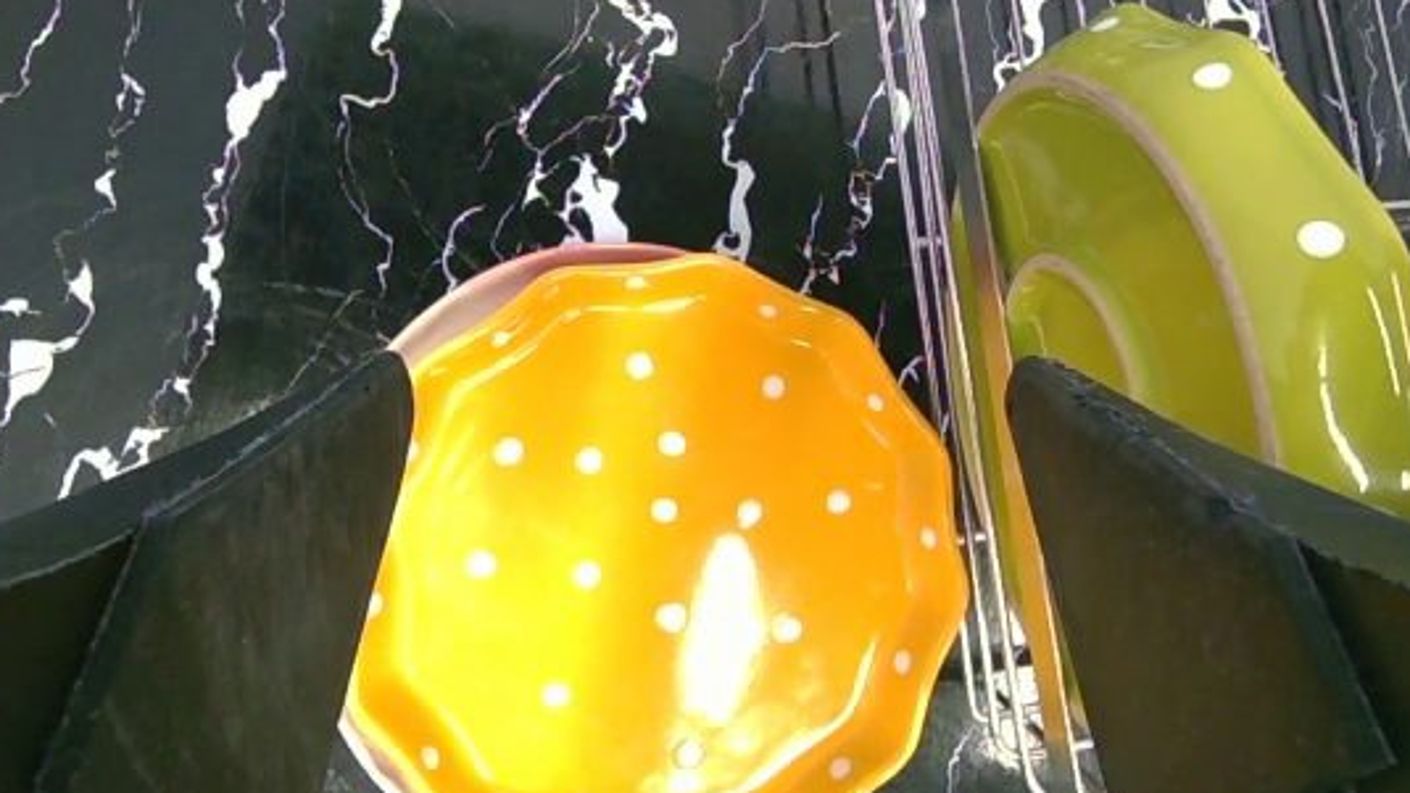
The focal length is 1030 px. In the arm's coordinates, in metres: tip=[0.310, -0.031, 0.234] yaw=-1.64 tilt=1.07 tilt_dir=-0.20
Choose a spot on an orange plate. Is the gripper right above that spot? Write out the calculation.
Orange plate: pixel (665, 609)
Where the gripper would land: (580, 418)
Error right in the picture ≈ 0.029 m
Error up in the picture ≈ -0.060 m
Picture right, in the arm's axes = (cos(yaw), sin(yaw)) = (cos(-1.64), sin(-1.64)) = (-0.069, -0.998)
Picture up, in the arm's axes = (-sin(yaw), cos(yaw)) = (0.998, -0.069)
Move = error right · picture right + error up · picture up = 0.029 · (-0.069, -0.998) + (-0.060) · (0.998, -0.069) = (-0.062, -0.025) m
New position = tip + move = (0.310, -0.031) + (-0.062, -0.025) = (0.248, -0.056) m
Length of the move = √((-0.062)² + (-0.025)²) = 0.067 m
Lined up (within 0.02 m)? 0.067 ≥ 0.02, so no
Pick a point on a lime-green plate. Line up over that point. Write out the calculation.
Lime-green plate: pixel (1192, 248)
Where the gripper would land: (580, 418)
Error right in the picture ≈ 0.094 m
Error up in the picture ≈ 0.029 m
Picture right, in the arm's axes = (cos(yaw), sin(yaw)) = (cos(-1.64), sin(-1.64)) = (-0.069, -0.998)
Picture up, in the arm's axes = (-sin(yaw), cos(yaw)) = (0.998, -0.069)
Move = error right · picture right + error up · picture up = 0.094 · (-0.069, -0.998) + 0.029 · (0.998, -0.069) = (0.022, -0.096) m
New position = tip + move = (0.310, -0.031) + (0.022, -0.096) = (0.332, -0.127) m
Length of the move = √(0.022² + (-0.096)²) = 0.098 m
Lined up before the move (within 0.02 m)? 0.098 ≥ 0.02, so no
